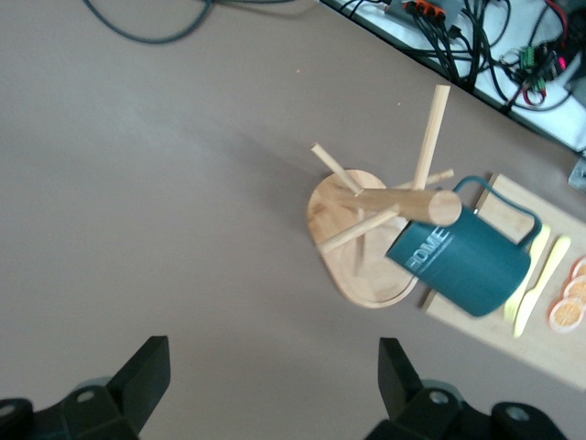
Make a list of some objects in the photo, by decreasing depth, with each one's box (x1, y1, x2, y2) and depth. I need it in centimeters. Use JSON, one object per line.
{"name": "wooden cutting board", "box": [423, 175, 586, 390], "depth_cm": 58.6}
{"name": "orange slice", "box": [548, 298, 584, 333], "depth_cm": 57.1}
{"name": "yellow knife", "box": [514, 235, 571, 338], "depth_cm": 55.5}
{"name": "yellow knife", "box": [505, 224, 550, 323], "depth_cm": 55.1}
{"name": "wooden mug tree", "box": [308, 85, 461, 308], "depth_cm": 52.2}
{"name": "teal mug", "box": [386, 176, 541, 317], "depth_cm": 28.9}

